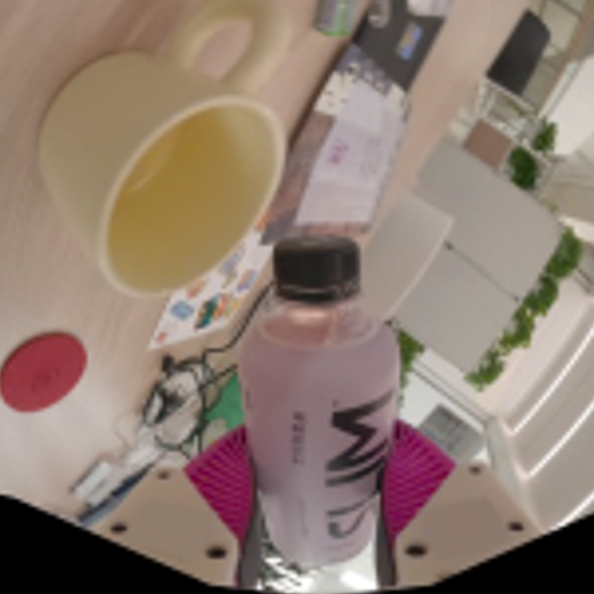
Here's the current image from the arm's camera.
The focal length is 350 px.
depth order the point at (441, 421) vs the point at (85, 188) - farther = point at (441, 421)
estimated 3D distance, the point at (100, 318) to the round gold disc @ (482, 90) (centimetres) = No round gold disc visible
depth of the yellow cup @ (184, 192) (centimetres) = 18
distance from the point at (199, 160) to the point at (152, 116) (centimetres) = 7
